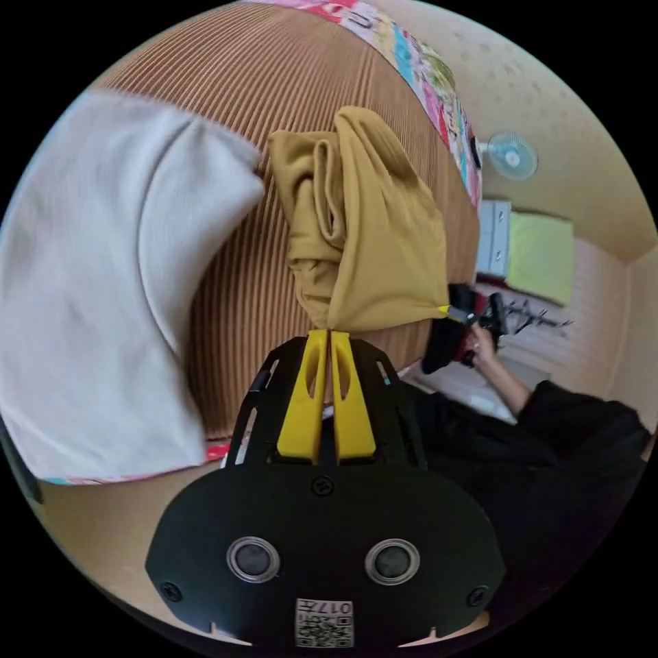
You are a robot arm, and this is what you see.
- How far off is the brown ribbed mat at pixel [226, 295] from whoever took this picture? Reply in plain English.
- The brown ribbed mat at pixel [226, 295] sits 14.1 cm from the camera.
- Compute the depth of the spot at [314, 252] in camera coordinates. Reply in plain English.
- The spot at [314, 252] has a depth from the camera of 17.6 cm.
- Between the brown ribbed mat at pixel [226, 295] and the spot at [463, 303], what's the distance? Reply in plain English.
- The actual distance between the brown ribbed mat at pixel [226, 295] and the spot at [463, 303] is close to 73.4 cm.
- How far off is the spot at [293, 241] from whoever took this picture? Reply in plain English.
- The estimated depth of the spot at [293, 241] from the camera is 16.2 cm.
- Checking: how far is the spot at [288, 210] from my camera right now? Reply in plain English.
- The distance between the camera and the spot at [288, 210] comes out to 14.9 cm.
